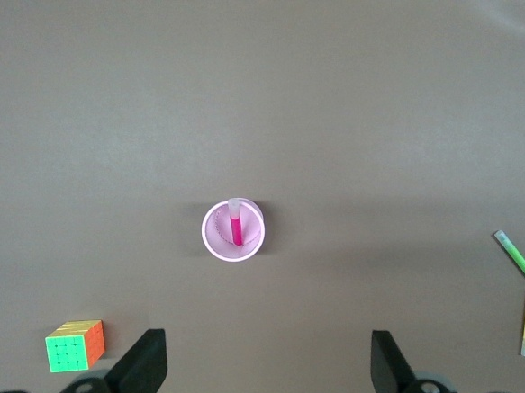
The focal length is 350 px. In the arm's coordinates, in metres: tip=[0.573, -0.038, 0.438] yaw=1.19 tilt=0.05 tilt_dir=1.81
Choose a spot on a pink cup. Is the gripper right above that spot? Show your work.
Pink cup: at (217, 231)
Where the gripper would land: (275, 240)
Gap right in the picture ≈ -0.094 m
Gap up in the picture ≈ 0.020 m
Picture right, in the arm's axes = (cos(yaw), sin(yaw)) = (cos(1.19), sin(1.19)) = (0.372, 0.928)
Picture up, in the arm's axes = (-sin(yaw), cos(yaw)) = (-0.928, 0.372)
Move = gap right · picture right + gap up · picture up = -0.094 · (0.372, 0.928) + 0.020 · (-0.928, 0.372) = (-0.054, -0.080) m
Target = tip + move = (0.573, -0.038) + (-0.054, -0.080) = (0.519, -0.118) m
Length of the move = √((-0.054)² + (-0.080)²) = 0.097 m
Lined up (within 0.02 m)? 0.097 ≥ 0.02, so no
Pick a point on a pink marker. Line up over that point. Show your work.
Pink marker: at (232, 202)
Where the gripper would land: (275, 240)
Gap right in the picture ≈ -0.056 m
Gap up in the picture ≈ 0.068 m
Picture right, in the arm's axes = (cos(yaw), sin(yaw)) = (cos(1.19), sin(1.19)) = (0.372, 0.928)
Picture up, in the arm's axes = (-sin(yaw), cos(yaw)) = (-0.928, 0.372)
Move = gap right · picture right + gap up · picture up = -0.056 · (0.372, 0.928) + 0.068 · (-0.928, 0.372) = (-0.084, -0.027) m
Target = tip + move = (0.573, -0.038) + (-0.084, -0.027) = (0.489, -0.065) m
Length of the move = √((-0.084)² + (-0.027)²) = 0.088 m
Lined up before the move (within 0.02 m)? 0.088 ≥ 0.02, so no
